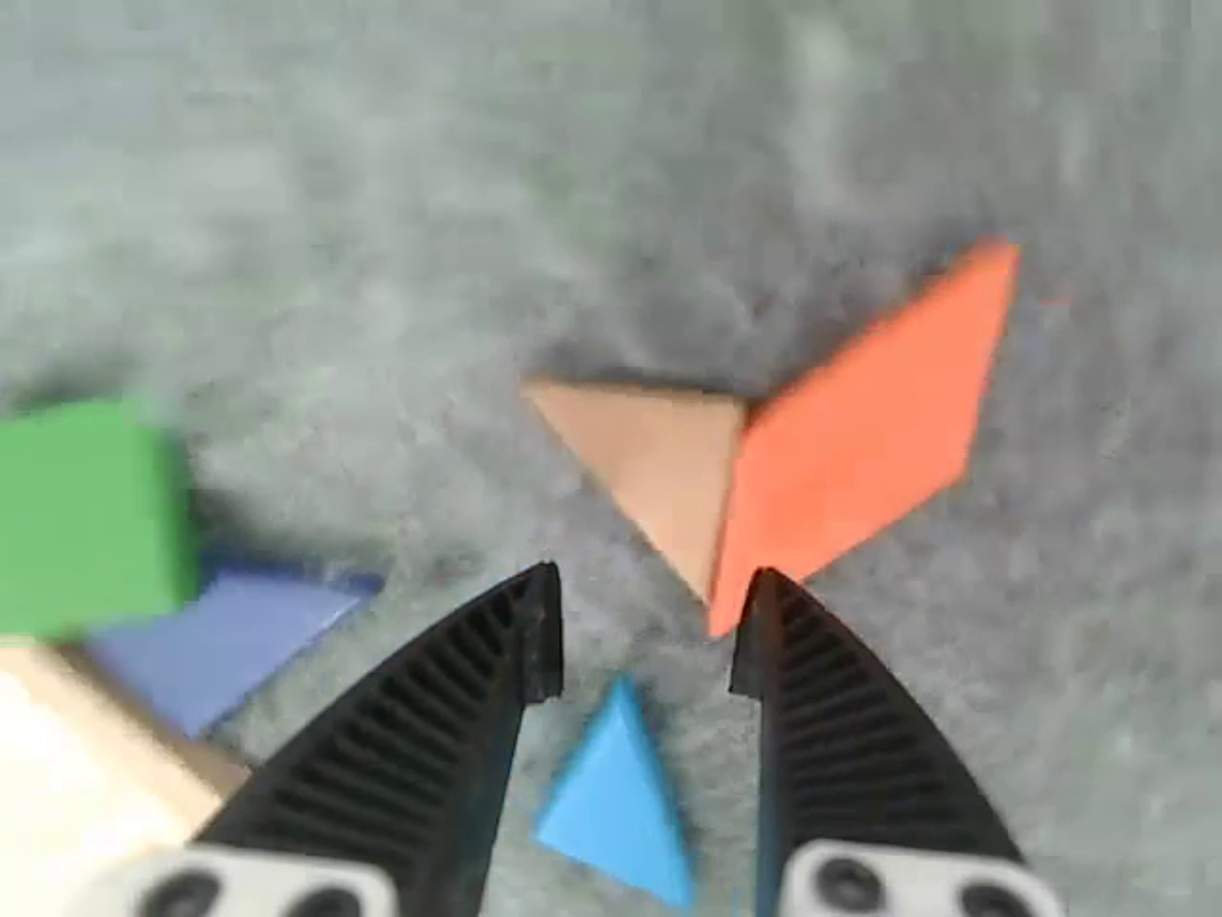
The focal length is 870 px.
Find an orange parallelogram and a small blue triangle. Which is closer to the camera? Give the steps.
Orange parallelogram: pixel (869, 430), depth ≈ 13.6 cm
Small blue triangle: pixel (615, 791), depth ≈ 15.6 cm
Depths: 13.6 < 15.6
Closer to the camera: orange parallelogram
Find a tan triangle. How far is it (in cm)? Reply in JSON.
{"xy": [650, 461], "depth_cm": 14.3}
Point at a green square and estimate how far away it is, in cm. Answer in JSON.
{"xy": [86, 518], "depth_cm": 14.5}
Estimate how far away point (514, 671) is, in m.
0.109
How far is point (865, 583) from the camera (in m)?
0.147
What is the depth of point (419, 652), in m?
0.104
